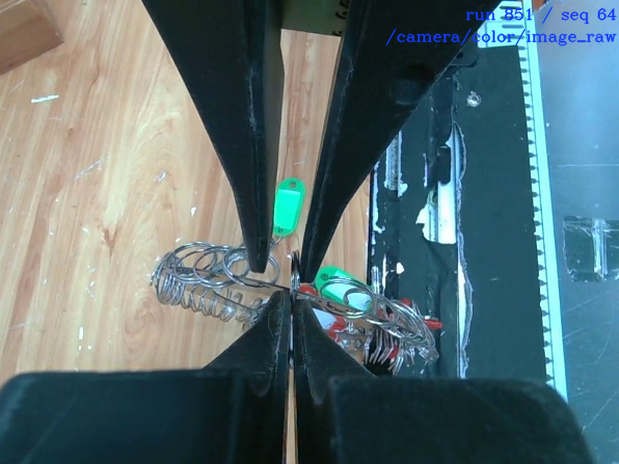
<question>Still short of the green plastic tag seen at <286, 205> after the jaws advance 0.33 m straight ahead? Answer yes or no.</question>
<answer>no</answer>
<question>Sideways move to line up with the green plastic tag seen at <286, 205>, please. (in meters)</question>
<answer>0.008 left</answer>
